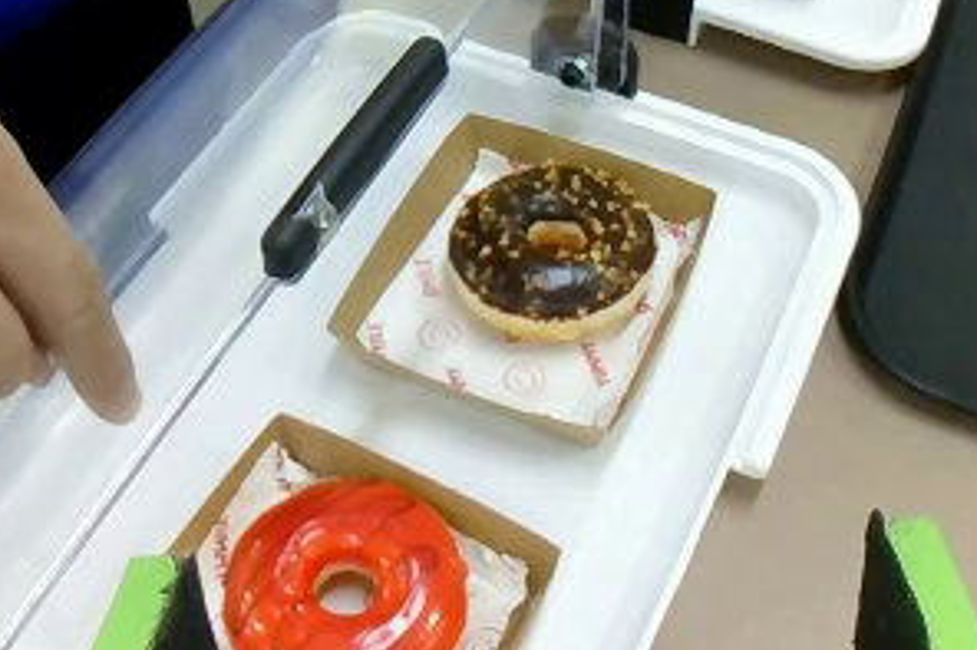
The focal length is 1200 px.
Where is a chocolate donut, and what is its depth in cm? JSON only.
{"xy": [556, 239], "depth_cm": 53.4}
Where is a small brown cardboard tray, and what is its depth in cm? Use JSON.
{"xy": [674, 196], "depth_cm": 55.7}
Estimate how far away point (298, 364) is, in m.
0.529
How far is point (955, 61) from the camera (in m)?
0.643
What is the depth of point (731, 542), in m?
0.466
